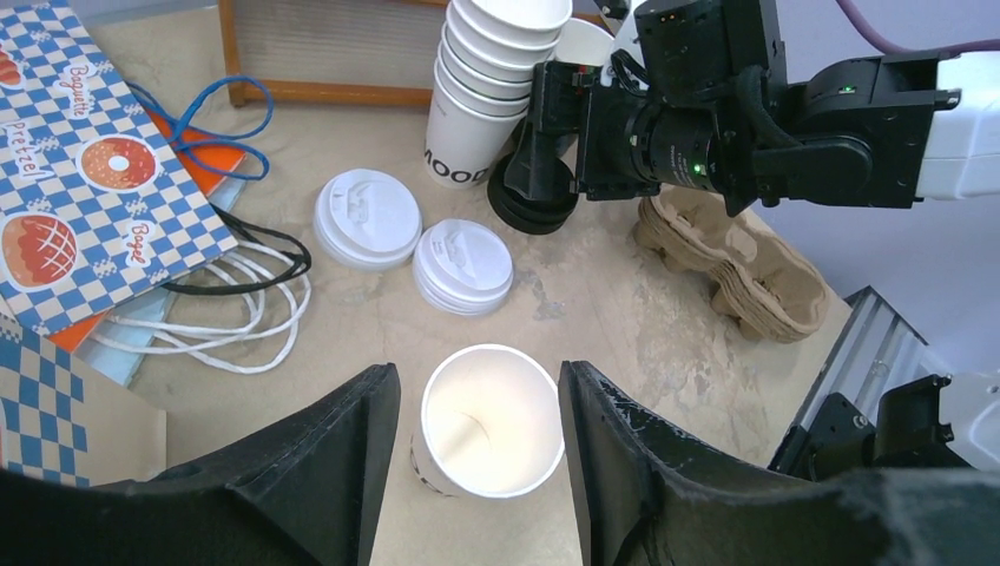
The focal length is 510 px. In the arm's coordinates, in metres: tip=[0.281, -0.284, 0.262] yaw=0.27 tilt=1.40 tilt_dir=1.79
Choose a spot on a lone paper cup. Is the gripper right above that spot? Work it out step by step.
Lone paper cup: pixel (489, 432)
Spot straight below the gripper: (376, 507)
Offset right in the picture ≈ 0.078 m
Offset up in the picture ≈ 0.056 m
Picture right, in the arm's axes = (cos(yaw), sin(yaw)) = (cos(0.27), sin(0.27)) = (0.964, 0.267)
Picture up, in the arm's axes = (-sin(yaw), cos(yaw)) = (-0.267, 0.964)
Move = offset right × picture right + offset up × picture up = 0.078 × (0.964, 0.267) + 0.056 × (-0.267, 0.964) = (0.060, 0.075) m
New position = tip + move = (0.281, -0.284) + (0.060, 0.075) = (0.341, -0.209) m
Length of the move = √(0.060² + 0.075²) = 0.096 m
Lined up (within 0.02 m)? 0.096 ≥ 0.02, so no
